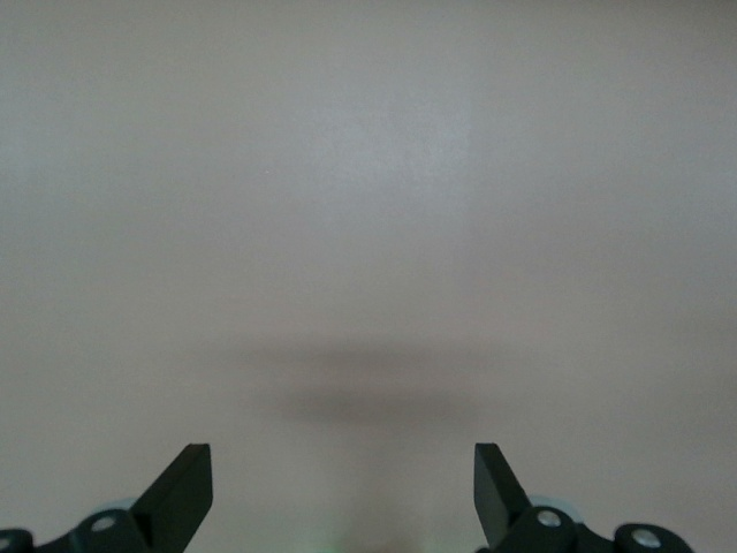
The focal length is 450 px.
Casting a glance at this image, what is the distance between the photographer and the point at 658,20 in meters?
0.55

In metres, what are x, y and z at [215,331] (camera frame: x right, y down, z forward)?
(-0.217, 0.069, 0.619)

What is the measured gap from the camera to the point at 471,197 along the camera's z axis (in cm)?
58.5

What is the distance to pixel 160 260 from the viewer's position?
609mm

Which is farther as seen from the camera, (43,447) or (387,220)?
(43,447)

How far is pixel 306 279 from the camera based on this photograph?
0.61 m

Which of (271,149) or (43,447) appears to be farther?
(43,447)

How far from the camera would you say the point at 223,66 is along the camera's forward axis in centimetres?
57.3

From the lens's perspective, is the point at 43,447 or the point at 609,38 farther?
the point at 43,447

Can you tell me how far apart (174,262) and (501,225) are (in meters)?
0.44

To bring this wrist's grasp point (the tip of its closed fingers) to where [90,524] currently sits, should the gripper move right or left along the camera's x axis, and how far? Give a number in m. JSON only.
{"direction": "left", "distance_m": 0.055}

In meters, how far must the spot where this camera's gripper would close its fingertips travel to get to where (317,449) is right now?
0.51

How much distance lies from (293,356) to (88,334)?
0.962 feet

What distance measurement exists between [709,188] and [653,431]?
0.34 m

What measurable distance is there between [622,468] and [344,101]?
633 millimetres

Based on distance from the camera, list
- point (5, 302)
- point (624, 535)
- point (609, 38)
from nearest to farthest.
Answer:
point (624, 535) → point (609, 38) → point (5, 302)

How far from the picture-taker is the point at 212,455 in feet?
2.11

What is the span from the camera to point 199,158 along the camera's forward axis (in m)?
0.59

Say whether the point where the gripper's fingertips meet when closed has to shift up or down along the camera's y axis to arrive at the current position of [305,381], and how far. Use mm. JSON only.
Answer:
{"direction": "down", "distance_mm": 78}

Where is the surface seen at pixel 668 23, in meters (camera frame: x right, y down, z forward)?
(0.367, -0.319, 0.549)

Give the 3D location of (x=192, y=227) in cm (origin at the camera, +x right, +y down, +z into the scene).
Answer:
(-24.2, -7.3, 60.2)

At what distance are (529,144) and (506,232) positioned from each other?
115 millimetres

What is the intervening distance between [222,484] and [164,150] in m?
0.48

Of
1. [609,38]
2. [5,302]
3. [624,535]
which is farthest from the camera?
[5,302]

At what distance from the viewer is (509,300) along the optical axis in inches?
23.68

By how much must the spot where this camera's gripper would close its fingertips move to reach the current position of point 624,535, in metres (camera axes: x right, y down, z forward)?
(0.065, -0.007, -0.069)

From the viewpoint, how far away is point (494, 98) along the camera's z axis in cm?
56.8
